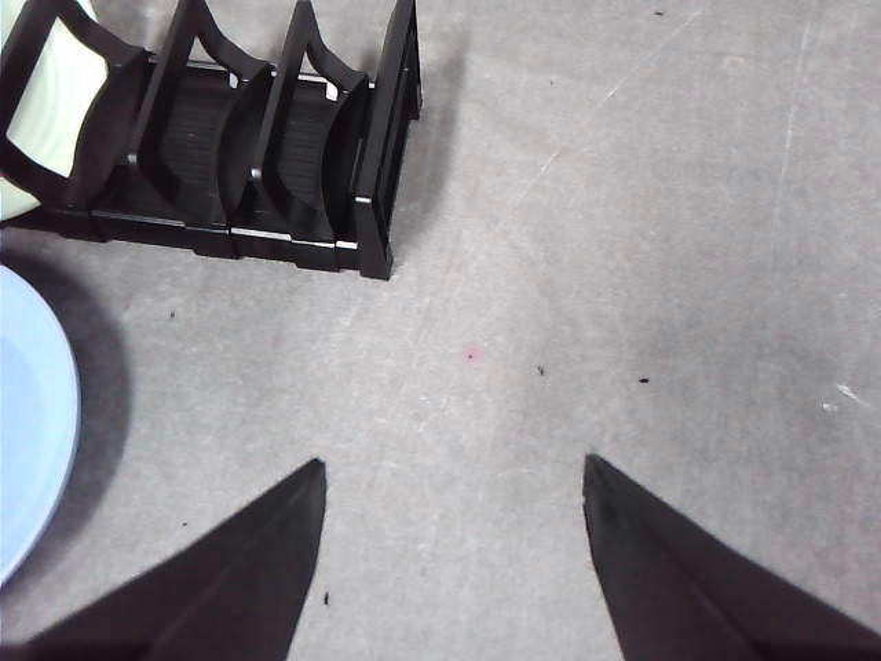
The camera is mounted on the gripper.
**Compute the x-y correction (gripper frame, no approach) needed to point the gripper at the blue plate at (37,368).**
Left by 204 mm; down by 57 mm

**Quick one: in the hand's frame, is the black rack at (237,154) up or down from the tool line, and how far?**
Up by 39 mm

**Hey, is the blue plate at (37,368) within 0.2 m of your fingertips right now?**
No

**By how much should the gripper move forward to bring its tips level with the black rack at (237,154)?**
~232 mm

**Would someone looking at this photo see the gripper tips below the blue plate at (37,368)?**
Yes

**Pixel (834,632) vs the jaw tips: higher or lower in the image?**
Lower

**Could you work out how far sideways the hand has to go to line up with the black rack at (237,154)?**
Left by 112 mm

